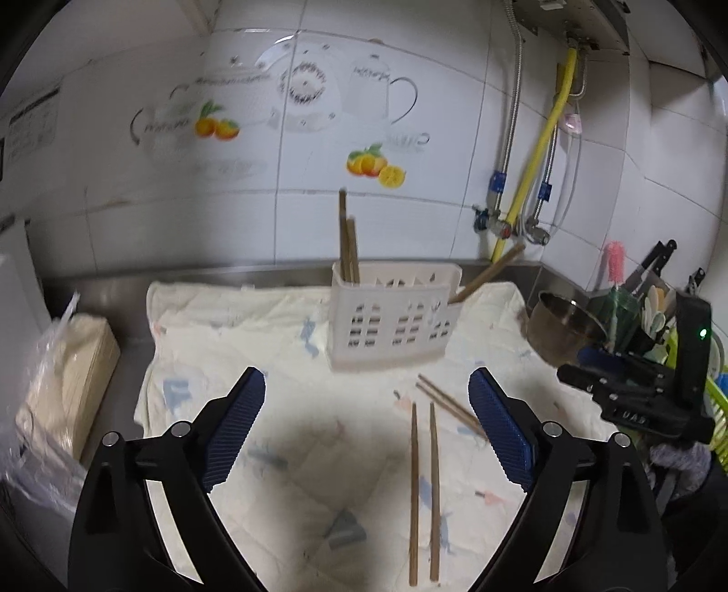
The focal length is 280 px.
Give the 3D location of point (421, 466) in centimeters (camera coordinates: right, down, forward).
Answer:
(6.1, 19.3, 26.8)

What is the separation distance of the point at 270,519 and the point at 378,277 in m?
0.331

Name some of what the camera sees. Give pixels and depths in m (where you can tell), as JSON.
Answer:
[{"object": "yellow hose", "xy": [533, 173], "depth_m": 0.443}, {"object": "bagged box", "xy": [68, 369]}, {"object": "white slotted utensil holder", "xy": [394, 314], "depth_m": 0.356}, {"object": "pale cloth", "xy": [291, 410], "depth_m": 0.317}, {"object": "steel bowl", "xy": [567, 325]}]

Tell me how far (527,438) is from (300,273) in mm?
388

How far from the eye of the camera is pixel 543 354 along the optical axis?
1.507 ft

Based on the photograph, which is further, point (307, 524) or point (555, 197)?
point (555, 197)

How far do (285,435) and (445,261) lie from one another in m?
0.415

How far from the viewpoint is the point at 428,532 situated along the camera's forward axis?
0.197 m

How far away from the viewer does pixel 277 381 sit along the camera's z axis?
0.353 metres

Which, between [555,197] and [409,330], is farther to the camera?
[555,197]

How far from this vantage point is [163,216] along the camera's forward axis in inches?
12.59

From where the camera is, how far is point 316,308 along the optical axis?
434mm

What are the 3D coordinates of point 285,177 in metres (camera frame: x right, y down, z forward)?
(-0.116, -0.166, 0.363)

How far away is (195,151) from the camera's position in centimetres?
29.5

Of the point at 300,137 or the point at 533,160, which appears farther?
the point at 533,160

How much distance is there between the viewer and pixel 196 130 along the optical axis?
0.280 meters

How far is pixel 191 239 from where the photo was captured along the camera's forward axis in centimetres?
35.6

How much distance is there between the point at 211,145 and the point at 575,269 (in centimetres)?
78.3
